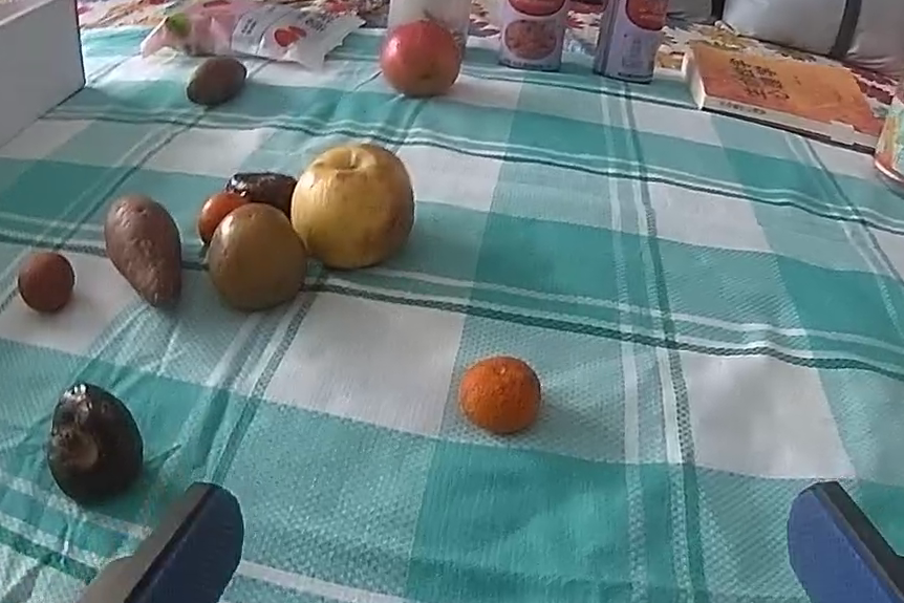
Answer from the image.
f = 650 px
[INFO] required jaw opening for the lone tangerine: 33 millimetres
[INFO] depth reading for the lone tangerine: 243 millimetres
